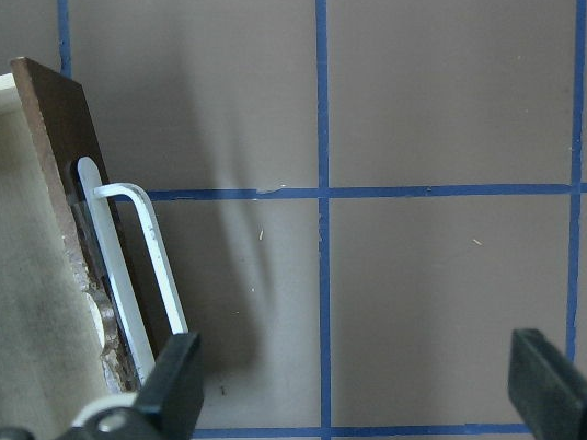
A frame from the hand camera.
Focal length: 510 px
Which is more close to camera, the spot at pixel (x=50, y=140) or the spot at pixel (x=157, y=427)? the spot at pixel (x=157, y=427)
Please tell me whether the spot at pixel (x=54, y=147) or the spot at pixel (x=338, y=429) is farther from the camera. the spot at pixel (x=338, y=429)
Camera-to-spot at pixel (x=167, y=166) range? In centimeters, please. approximately 47.9 cm
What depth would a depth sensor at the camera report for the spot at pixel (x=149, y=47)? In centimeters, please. approximately 46.8 cm
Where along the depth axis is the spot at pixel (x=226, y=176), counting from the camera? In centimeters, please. approximately 47.7 cm
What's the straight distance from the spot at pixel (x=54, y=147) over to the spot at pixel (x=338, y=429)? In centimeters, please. approximately 36.3 cm
